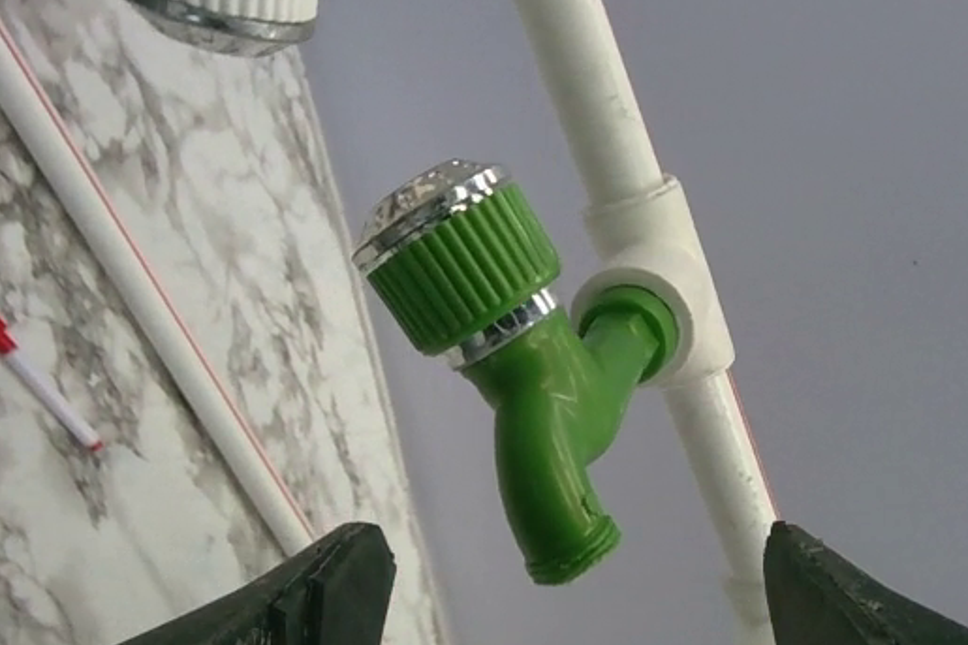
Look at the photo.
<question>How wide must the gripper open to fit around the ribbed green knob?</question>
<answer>roughly 34 mm</answer>
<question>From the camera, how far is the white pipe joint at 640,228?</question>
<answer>roughly 246 mm</answer>
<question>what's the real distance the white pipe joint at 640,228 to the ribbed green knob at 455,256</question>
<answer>roughly 101 mm</answer>
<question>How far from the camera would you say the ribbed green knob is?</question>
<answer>roughly 157 mm</answer>
